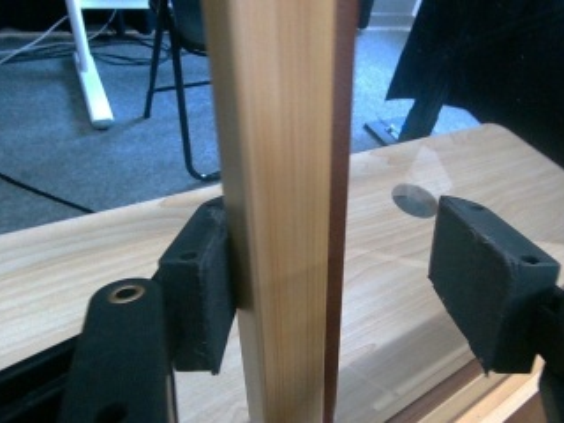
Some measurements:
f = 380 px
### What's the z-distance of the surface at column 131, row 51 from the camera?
169.9cm or so.

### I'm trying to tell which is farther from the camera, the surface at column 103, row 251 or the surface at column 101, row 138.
The surface at column 101, row 138.

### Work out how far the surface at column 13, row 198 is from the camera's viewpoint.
107.0cm.

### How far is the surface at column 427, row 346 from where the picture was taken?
About 27.1cm.

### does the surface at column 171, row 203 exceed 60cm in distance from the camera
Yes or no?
No.

